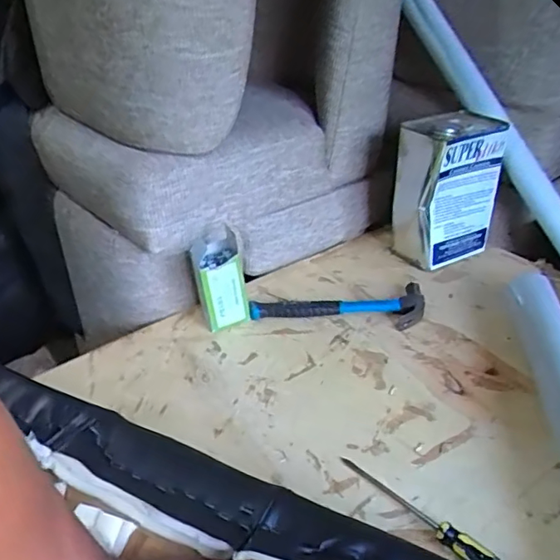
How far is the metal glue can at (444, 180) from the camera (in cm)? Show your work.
Opposite edges: (457, 111), (432, 270)
Actual size: about 27.5 cm
Size in the image = sqrt((457 - 432)^2 + (270 - 111)^2) = 161 px
Focal length: about 530 px
Distance = focal length * actual size / size in the image = 530 * 27.5 / 161 = 90.5 cm
